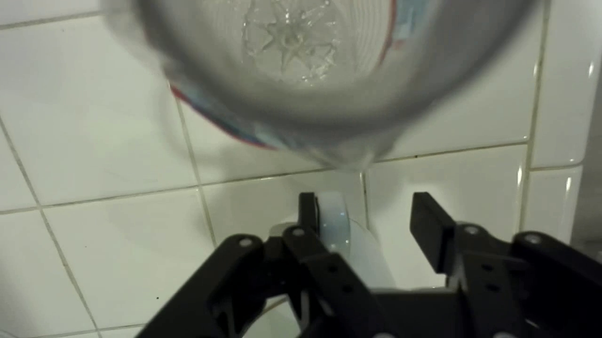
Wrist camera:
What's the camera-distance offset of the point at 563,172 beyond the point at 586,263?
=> Approx. 5.0 inches.
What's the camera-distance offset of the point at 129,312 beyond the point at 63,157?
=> Approx. 1.8 inches.
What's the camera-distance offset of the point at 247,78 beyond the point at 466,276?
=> Approx. 4.6 inches.
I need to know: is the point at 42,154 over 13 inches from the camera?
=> No.
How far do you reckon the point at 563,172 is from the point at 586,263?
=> Approx. 6.1 inches.
